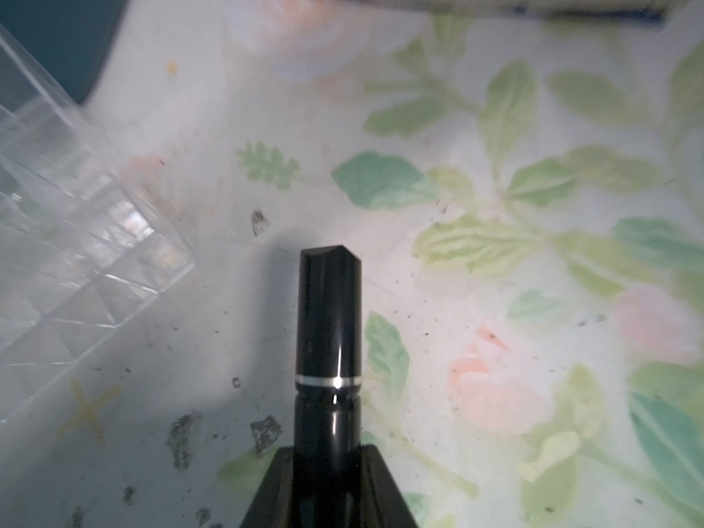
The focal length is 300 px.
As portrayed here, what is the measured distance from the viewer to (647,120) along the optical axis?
0.545 feet

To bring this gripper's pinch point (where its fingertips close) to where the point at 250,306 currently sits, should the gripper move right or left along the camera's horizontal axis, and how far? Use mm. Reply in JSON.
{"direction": "left", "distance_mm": 40}

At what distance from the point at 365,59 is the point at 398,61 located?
1.8 centimetres

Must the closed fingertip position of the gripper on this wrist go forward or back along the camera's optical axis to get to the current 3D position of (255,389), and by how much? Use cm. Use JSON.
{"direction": "forward", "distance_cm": 3.3}

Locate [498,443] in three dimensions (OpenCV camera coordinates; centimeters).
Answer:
(6.0, 7.1, 12.5)

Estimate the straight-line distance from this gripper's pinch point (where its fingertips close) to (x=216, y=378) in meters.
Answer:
0.06

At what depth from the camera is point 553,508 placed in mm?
121

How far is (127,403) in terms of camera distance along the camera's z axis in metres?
0.12

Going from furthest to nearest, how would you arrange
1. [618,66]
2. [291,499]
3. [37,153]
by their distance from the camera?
1. [618,66]
2. [37,153]
3. [291,499]

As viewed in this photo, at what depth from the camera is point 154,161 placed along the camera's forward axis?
0.15 m

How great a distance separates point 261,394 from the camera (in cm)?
12.4

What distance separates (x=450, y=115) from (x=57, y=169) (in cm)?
20.6

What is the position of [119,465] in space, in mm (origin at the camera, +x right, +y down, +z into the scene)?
(-101, 81, 114)

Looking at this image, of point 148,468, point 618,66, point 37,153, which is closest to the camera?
point 148,468

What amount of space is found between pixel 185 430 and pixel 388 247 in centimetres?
11.9

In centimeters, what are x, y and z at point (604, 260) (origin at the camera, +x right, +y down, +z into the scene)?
(11.5, -0.1, 14.7)

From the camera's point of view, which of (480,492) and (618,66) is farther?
(618,66)

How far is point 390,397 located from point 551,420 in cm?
6.7

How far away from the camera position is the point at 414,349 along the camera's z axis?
0.435ft

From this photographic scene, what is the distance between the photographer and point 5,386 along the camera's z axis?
0.12 meters

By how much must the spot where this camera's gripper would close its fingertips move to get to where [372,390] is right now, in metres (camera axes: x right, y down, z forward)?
(0.017, -0.004, 0.036)

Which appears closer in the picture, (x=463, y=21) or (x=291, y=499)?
(x=291, y=499)

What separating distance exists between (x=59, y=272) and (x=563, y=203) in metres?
0.24

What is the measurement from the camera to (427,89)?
166 millimetres

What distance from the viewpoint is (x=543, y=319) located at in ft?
0.46

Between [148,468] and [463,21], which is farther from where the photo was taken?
[463,21]

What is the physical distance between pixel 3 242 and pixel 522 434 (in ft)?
0.84
